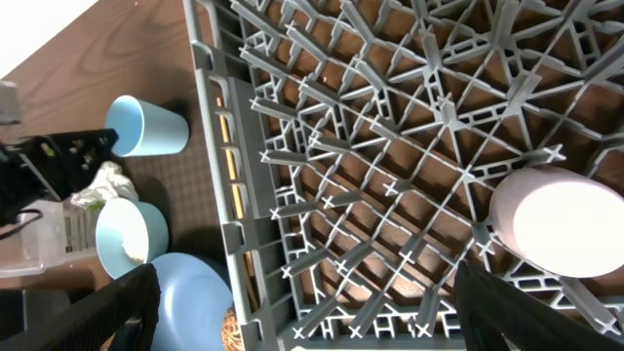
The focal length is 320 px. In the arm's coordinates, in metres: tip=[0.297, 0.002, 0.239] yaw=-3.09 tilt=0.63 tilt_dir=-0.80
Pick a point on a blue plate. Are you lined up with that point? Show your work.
Blue plate: pixel (196, 293)
Where the gripper would land if lowered straight down: (418, 216)
Gap right in the image ≈ -0.299 m
Gap up in the image ≈ -0.123 m
Image right, in the arm's axes = (cos(yaw), sin(yaw)) = (cos(-3.09), sin(-3.09)) = (-0.999, -0.052)
Image up, in the arm's axes = (-sin(yaw), cos(yaw)) = (0.052, -0.999)
Move = gap right · image right + gap up · image up = -0.299 · (-0.999, -0.052) + (-0.123) · (0.052, -0.999) = (0.292, 0.138) m
Target = tip + move = (0.297, 0.002) + (0.292, 0.138) = (0.589, 0.140) m
Length of the move = √(0.292² + 0.138²) = 0.323 m
Lined up (within 0.02 m)? 0.323 ≥ 0.02, so no
